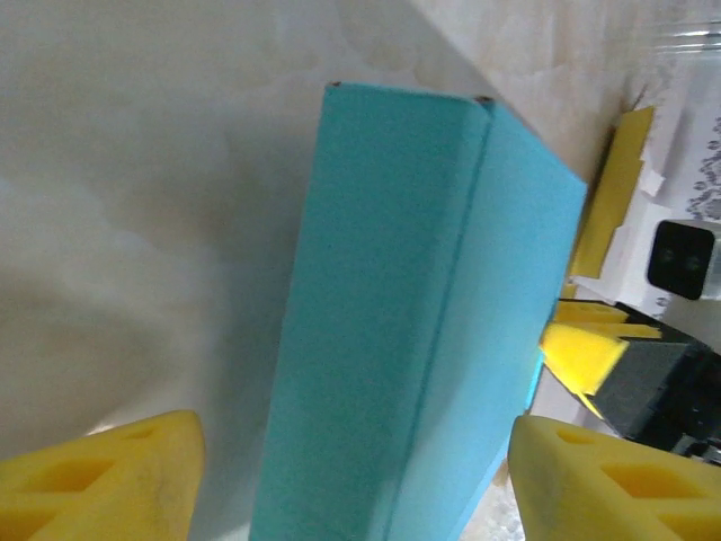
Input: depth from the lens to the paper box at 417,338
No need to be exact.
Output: 7 cm.
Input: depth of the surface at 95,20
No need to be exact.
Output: 8 cm.
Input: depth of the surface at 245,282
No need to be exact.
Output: 11 cm.
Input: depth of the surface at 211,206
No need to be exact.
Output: 10 cm.
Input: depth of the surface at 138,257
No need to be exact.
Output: 9 cm.
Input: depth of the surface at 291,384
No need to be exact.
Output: 8 cm.
